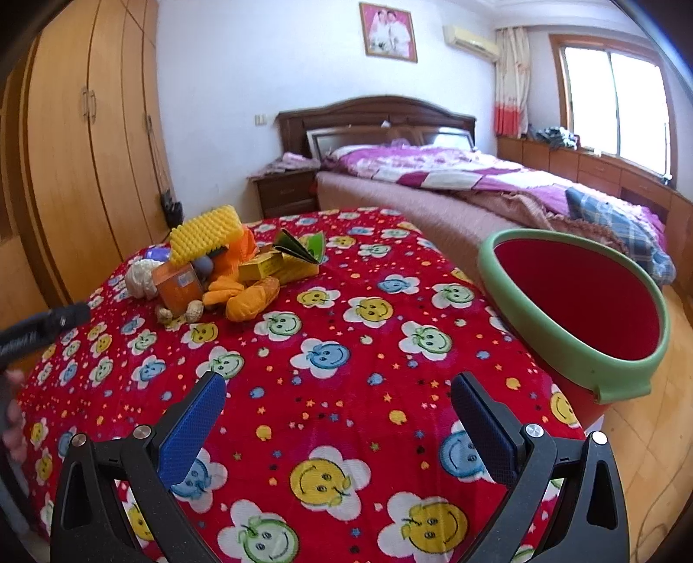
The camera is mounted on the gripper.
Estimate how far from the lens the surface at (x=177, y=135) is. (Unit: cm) 146.5 cm
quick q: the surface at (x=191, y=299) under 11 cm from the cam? no
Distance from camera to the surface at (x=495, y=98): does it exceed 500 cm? no
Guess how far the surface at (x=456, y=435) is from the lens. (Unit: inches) 4.5 in
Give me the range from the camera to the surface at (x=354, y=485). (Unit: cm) 10.1 cm
